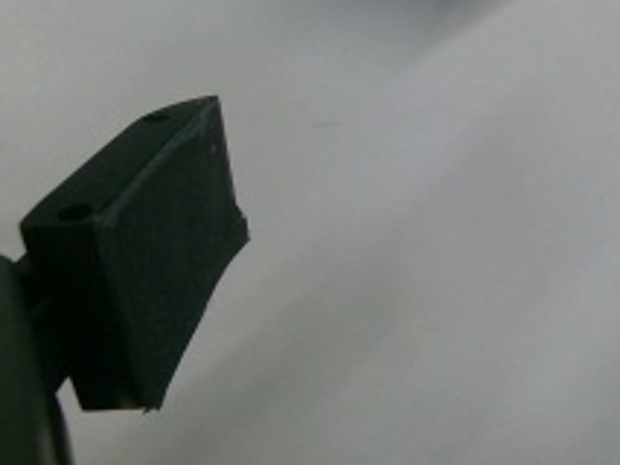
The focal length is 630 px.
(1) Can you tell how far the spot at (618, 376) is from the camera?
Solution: 14.1cm
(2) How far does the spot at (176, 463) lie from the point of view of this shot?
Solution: 13.7cm
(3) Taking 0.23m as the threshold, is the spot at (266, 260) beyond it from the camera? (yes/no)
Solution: no
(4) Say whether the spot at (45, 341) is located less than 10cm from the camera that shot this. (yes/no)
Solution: yes
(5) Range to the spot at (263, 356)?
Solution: 14.4cm
